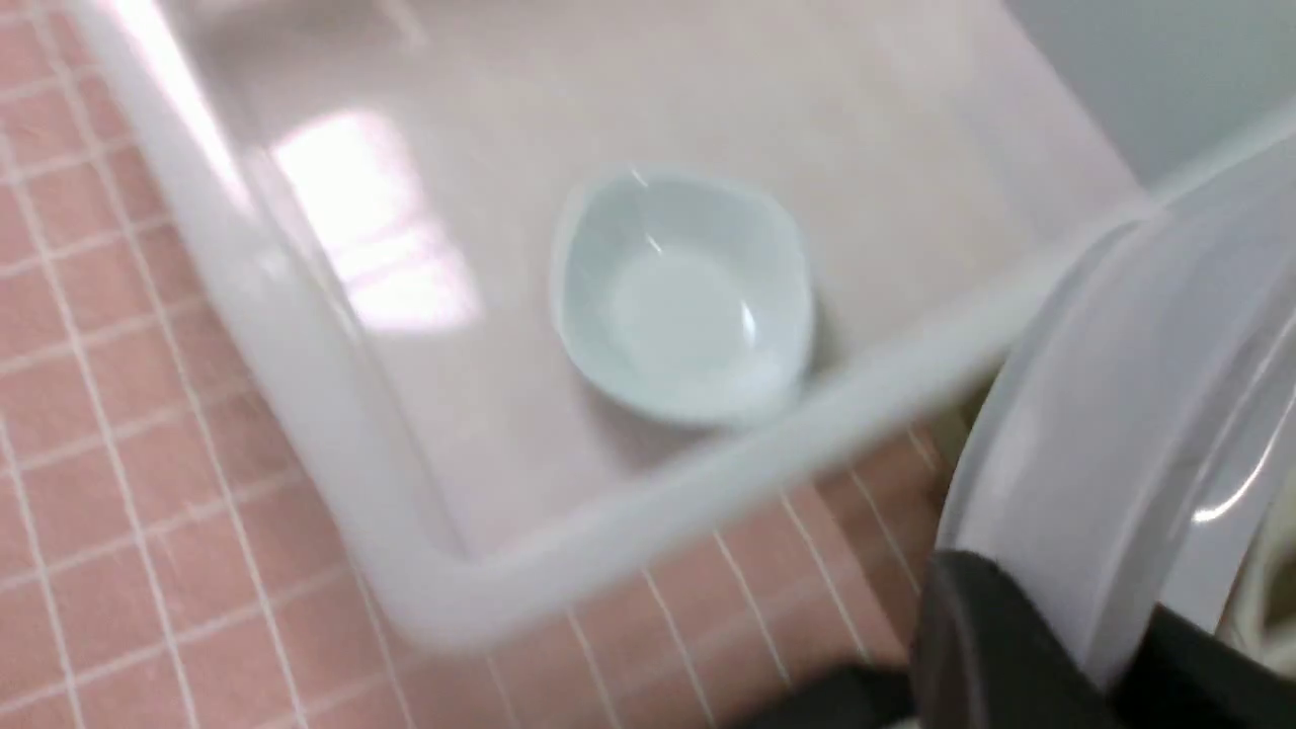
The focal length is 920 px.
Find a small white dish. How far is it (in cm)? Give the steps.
Position in the image: (681, 295)
Edge pixels: (550, 284), (813, 313)
Size in pixels = sqrt((813 - 550)^2 + (313 - 284)^2) = 265 px
Actual size: about 12.5 cm
Depth = focal length * actual size / size in pixels = 920 * 12.5 / 265 = 43.4 cm
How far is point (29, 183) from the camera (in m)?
0.437
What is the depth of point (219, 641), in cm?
37.6
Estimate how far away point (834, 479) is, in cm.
44.5
